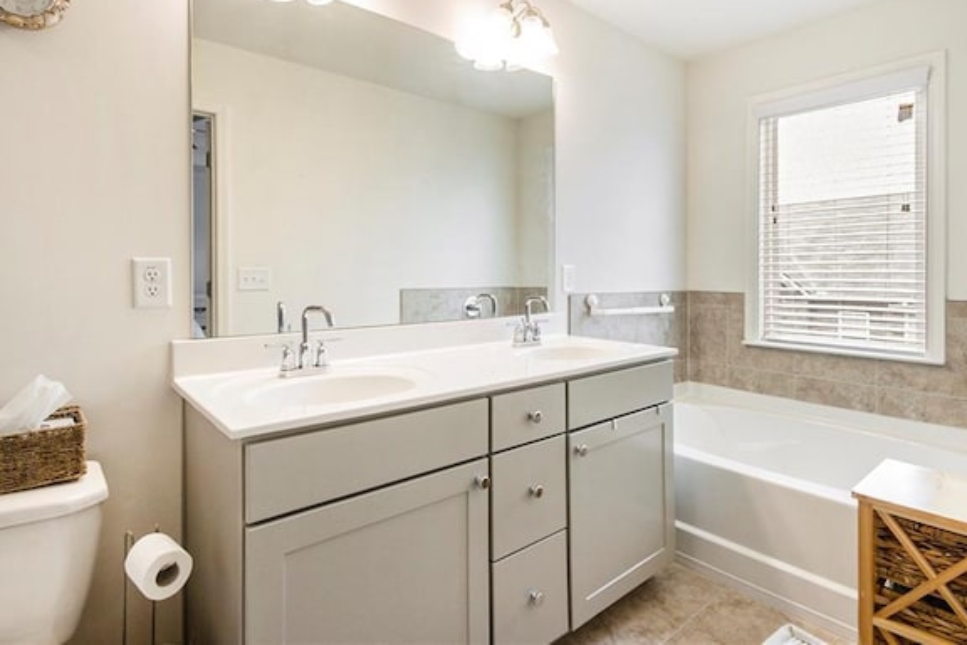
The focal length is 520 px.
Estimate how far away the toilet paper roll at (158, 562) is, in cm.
104.7
